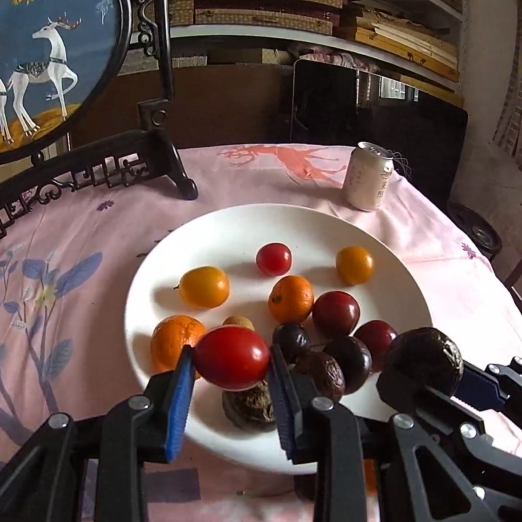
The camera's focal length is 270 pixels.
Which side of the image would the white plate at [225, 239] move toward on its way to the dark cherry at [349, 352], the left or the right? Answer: right
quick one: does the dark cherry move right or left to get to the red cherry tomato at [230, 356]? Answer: left
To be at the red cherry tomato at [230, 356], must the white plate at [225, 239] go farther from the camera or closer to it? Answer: closer
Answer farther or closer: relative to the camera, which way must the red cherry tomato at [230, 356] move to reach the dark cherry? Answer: farther
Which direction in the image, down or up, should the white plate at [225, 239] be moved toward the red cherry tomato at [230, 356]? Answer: down
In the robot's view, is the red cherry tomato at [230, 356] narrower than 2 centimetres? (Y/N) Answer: N
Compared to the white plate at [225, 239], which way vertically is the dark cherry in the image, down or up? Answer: down
